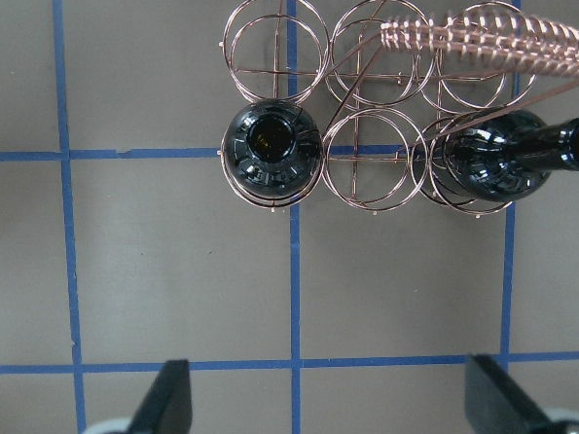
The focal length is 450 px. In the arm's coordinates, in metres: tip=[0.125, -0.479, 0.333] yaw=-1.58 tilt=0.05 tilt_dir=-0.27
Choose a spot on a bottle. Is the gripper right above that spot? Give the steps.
Bottle: pixel (272, 156)
Where the gripper would land: (299, 238)
Gap right in the image ~ -0.020 m
Gap up in the image ~ 0.079 m
Image right, in the arm's axes = (cos(yaw), sin(yaw)) = (cos(-1.58), sin(-1.58)) = (-0.009, -1.000)
Image up, in the arm's axes = (-sin(yaw), cos(yaw)) = (1.000, -0.009)
Move = gap right * image right + gap up * image up = -0.020 * (-0.009, -1.000) + 0.079 * (1.000, -0.009) = (0.079, 0.019) m
Goal = tip + move = (0.125, -0.479) + (0.079, 0.019) = (0.204, -0.460) m
Length of the move = sqrt(0.079**2 + 0.019**2) = 0.081 m
Lined up (within 0.02 m)? 0.081 >= 0.02, so no
